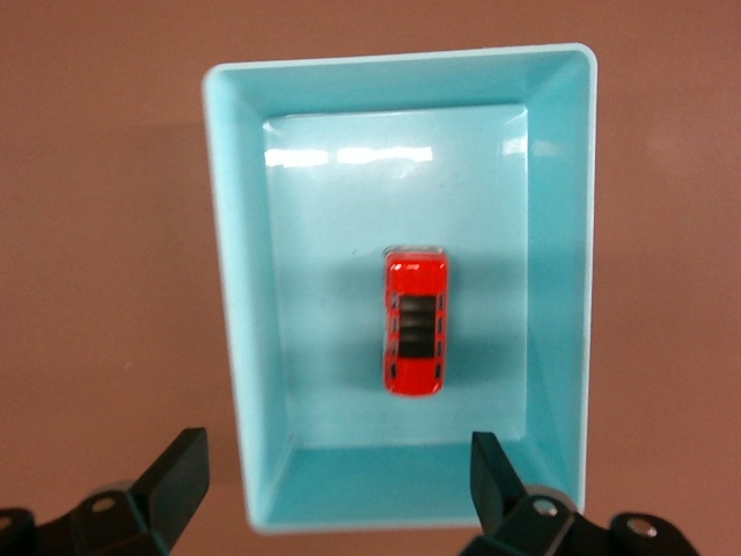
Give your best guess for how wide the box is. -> Around 246 millimeters
